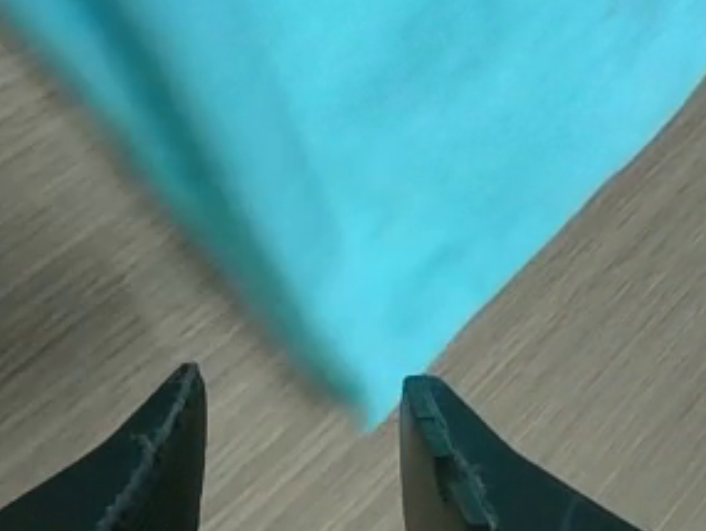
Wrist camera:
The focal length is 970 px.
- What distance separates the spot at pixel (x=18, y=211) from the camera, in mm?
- About 150 millimeters.
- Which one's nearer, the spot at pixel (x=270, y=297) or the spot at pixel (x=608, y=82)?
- The spot at pixel (x=270, y=297).
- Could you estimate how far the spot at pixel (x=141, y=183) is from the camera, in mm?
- About 163 millimeters.
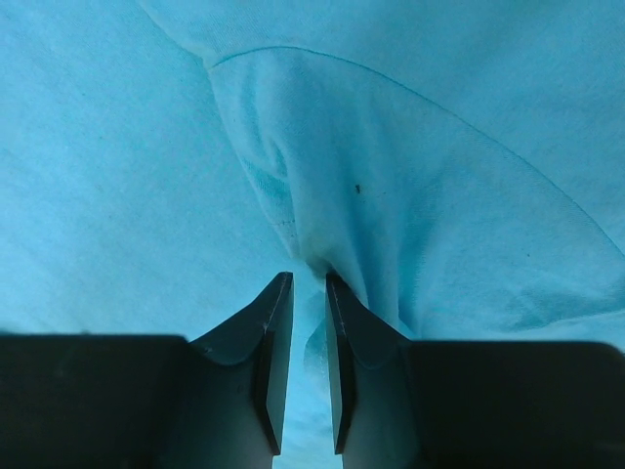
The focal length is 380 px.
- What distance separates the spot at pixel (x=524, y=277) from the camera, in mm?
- About 162 millimeters.
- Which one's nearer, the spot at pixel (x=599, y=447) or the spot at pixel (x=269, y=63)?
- The spot at pixel (x=599, y=447).
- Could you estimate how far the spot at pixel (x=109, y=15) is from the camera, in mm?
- About 122 millimeters.
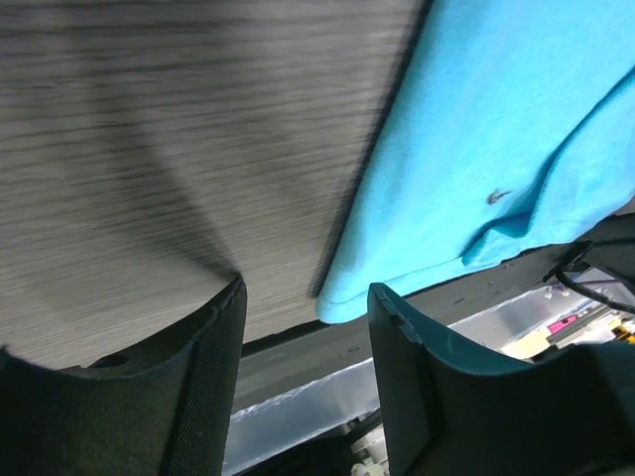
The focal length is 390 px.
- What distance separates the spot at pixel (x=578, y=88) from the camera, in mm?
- About 136 millimeters.
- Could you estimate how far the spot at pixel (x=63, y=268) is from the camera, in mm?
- About 102 millimeters.
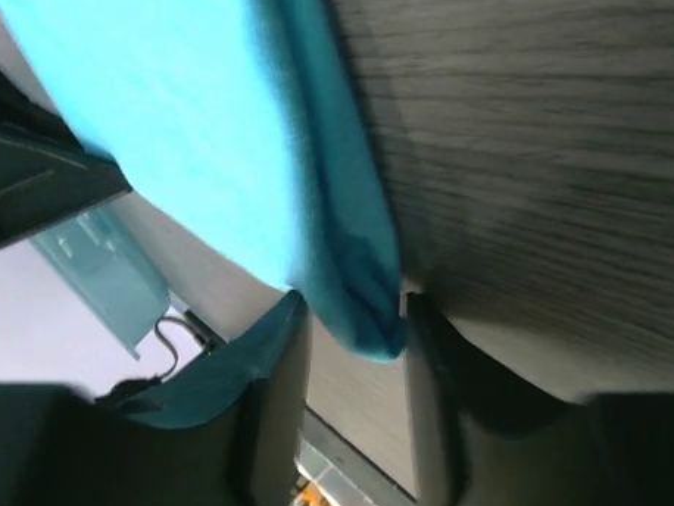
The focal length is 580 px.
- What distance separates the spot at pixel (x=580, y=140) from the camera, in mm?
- About 77 millimeters.
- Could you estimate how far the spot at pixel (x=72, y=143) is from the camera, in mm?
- About 276 millimeters.
